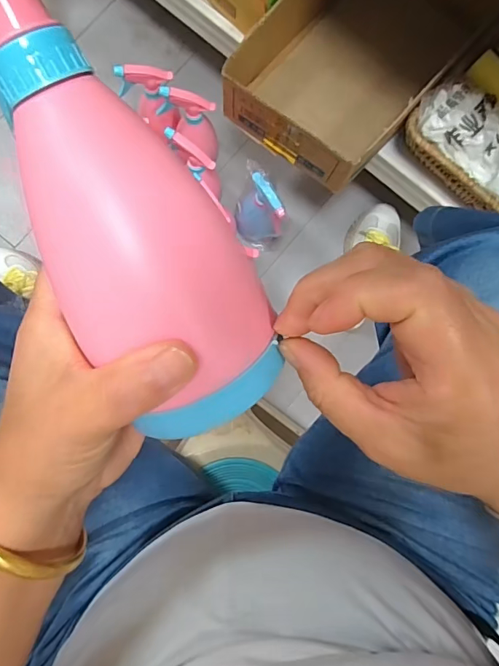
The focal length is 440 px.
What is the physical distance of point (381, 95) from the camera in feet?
2.382

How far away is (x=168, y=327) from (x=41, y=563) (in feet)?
0.420

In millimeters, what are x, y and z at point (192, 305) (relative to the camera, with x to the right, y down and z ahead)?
(-23, -11, 170)

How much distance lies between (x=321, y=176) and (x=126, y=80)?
36.3 centimetres

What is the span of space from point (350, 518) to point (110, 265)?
34.0cm

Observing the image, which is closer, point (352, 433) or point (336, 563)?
point (352, 433)

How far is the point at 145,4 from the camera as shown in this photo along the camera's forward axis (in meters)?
0.907

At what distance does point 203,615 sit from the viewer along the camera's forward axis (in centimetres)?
26.9

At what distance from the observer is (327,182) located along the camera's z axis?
2.251 feet

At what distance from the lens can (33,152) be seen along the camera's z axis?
0.484 ft

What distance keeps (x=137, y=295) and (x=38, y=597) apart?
0.517 feet

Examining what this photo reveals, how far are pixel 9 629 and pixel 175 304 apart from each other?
0.172 meters

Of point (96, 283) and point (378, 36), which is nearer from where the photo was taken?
point (96, 283)

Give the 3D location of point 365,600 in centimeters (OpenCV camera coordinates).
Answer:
(7.1, 16.4, 28.1)

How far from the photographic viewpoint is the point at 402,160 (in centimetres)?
72.1

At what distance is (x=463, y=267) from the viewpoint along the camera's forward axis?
42.2cm

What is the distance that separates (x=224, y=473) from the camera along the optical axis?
520 mm

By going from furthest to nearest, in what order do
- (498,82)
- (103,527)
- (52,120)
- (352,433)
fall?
(498,82) > (103,527) > (352,433) > (52,120)

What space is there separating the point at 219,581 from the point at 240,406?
0.154m

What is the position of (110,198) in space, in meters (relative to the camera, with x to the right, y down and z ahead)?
(-0.050, -0.048, 0.152)

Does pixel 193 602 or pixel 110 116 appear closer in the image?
pixel 110 116

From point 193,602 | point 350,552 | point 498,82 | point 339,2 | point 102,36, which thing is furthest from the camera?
point 102,36

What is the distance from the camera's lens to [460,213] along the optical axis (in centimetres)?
58.4
